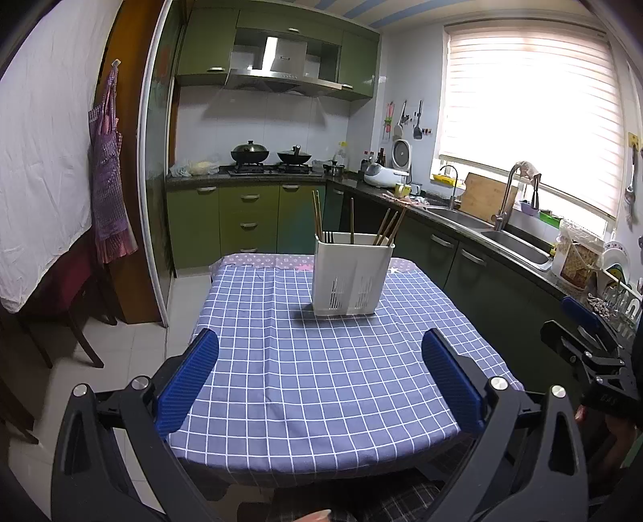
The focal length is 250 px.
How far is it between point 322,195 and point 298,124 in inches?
33.38

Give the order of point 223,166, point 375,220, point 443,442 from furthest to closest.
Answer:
point 223,166 > point 375,220 > point 443,442

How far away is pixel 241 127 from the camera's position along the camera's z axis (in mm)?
1959

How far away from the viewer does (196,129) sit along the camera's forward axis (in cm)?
178.4

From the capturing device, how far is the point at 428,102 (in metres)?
1.519

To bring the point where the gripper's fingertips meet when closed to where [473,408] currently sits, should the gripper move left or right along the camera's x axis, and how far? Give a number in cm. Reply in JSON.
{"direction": "right", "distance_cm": 5.2}

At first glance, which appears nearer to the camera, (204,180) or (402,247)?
(402,247)

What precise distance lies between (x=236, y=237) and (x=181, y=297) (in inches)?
25.52

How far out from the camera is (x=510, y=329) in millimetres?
733

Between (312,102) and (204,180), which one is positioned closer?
(204,180)

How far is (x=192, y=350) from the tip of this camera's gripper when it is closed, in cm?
6.7

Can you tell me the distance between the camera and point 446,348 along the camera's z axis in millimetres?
88

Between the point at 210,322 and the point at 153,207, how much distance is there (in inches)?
48.27

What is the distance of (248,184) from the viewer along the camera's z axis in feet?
5.687

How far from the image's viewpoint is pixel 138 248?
43.18 inches

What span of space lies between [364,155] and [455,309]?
201.7cm

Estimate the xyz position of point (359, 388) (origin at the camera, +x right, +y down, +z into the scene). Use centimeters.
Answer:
(6.1, 19.1, 34.1)

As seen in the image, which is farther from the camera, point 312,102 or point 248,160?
point 312,102

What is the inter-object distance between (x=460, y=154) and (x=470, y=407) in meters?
1.881

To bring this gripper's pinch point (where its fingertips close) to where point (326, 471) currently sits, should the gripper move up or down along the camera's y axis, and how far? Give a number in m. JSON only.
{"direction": "down", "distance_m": 0.219}

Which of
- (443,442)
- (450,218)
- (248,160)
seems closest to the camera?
(443,442)

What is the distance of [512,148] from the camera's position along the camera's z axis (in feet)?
3.493

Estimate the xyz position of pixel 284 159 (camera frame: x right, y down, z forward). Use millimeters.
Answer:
(-305, -907, 2019)

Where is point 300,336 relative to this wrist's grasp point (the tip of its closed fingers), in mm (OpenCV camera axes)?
(-34, 99, 307)

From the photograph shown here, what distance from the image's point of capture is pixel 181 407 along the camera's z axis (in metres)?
0.071

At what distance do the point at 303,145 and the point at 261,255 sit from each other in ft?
6.400

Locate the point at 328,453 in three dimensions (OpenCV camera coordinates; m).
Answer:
(0.011, 0.233, 0.238)
